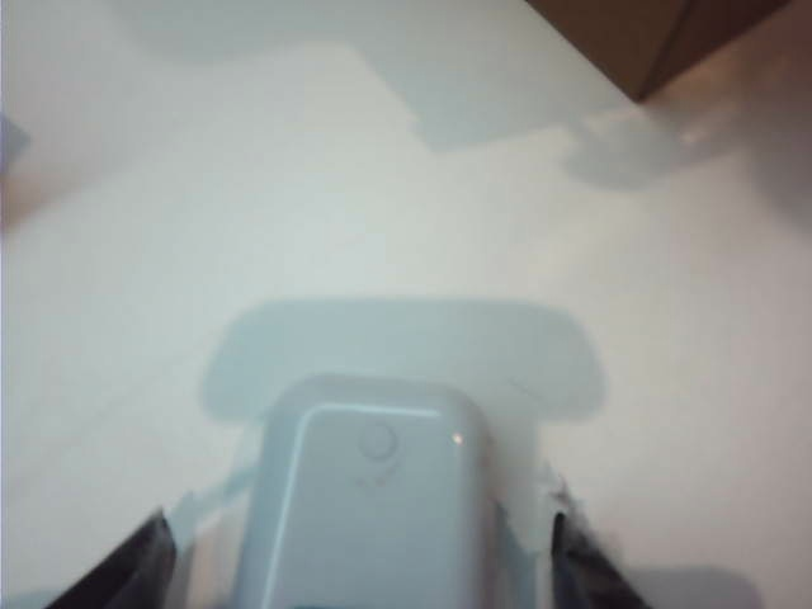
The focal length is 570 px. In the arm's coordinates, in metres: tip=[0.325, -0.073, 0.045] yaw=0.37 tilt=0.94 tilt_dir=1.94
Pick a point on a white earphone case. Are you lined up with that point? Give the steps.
White earphone case: pixel (367, 509)
Where the gripper would land if lowered straight down: (360, 536)
Error right in the picture ≈ 0.001 m
Error up in the picture ≈ 0.004 m
Picture right, in the arm's axes = (cos(yaw), sin(yaw)) = (cos(0.37), sin(0.37)) = (0.932, 0.362)
Picture up, in the arm's axes = (-sin(yaw), cos(yaw)) = (-0.362, 0.932)
Move = error right · picture right + error up · picture up = 0.001 · (0.932, 0.362) + 0.004 · (-0.362, 0.932) = (-0.001, 0.004) m
Target = tip + move = (0.325, -0.073) + (-0.001, 0.004) = (0.324, -0.069) m
Distance to move = √((-0.001)² + 0.004²) = 0.004 m
Lined up (within 0.02 m)? 0.004 < 0.02, so yes
